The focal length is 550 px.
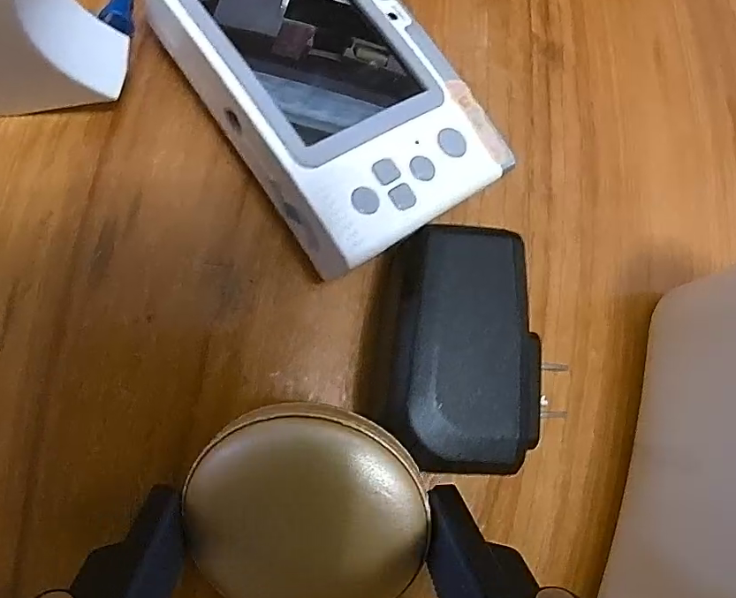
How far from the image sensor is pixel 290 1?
4.68 inches

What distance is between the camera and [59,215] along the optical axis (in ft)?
0.38

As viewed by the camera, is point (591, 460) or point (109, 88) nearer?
point (109, 88)

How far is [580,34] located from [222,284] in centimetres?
17.2

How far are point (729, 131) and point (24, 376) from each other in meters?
0.30

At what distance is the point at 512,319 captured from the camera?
0.13 m

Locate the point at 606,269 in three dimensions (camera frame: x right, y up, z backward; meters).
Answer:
(0.081, 0.011, -0.171)

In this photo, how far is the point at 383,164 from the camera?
0.12 meters

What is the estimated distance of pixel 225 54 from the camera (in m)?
0.11

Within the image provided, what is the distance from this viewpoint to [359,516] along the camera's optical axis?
0.321ft

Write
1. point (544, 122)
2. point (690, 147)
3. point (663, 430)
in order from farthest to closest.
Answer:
1. point (690, 147)
2. point (544, 122)
3. point (663, 430)

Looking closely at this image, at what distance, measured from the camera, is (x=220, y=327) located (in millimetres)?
126

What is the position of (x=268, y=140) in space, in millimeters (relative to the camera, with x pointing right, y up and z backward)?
(-20, 34, -111)

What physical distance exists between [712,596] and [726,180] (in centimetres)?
18.5

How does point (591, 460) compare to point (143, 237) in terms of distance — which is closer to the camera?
point (143, 237)

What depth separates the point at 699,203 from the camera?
19.8cm

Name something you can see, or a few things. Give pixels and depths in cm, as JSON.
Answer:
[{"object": "round olive-gold case", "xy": [303, 527], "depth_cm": 9.8}, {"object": "screen", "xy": [334, 94], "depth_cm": 11.8}, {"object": "black power adapter", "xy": [453, 360], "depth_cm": 12.0}]

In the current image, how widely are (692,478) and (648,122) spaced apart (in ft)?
0.46
